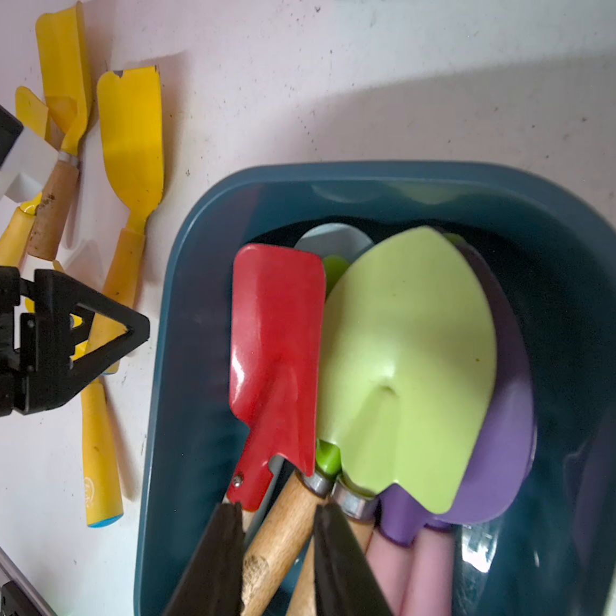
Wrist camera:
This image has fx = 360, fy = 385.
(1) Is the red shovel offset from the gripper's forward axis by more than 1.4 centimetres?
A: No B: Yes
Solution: B
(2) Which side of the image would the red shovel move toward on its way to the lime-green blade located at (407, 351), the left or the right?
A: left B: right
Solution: B
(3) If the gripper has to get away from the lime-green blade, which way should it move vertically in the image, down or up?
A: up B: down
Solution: B
